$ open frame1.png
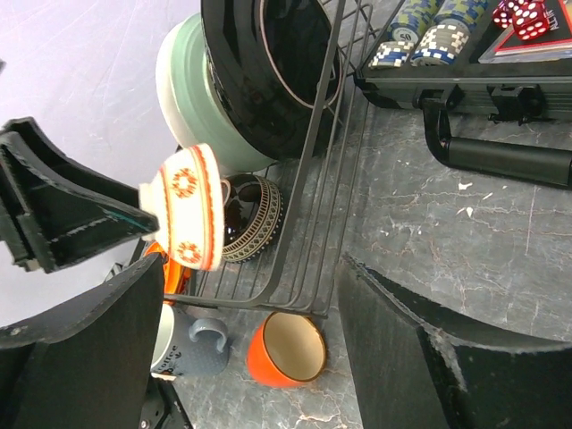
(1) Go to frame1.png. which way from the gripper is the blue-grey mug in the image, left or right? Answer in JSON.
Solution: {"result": "left"}
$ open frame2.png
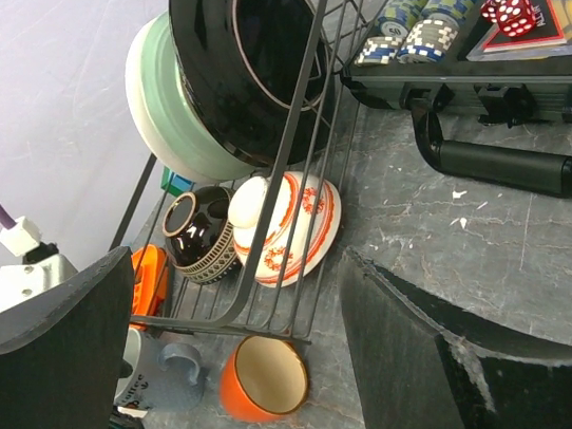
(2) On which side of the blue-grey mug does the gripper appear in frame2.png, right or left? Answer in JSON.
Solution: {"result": "right"}
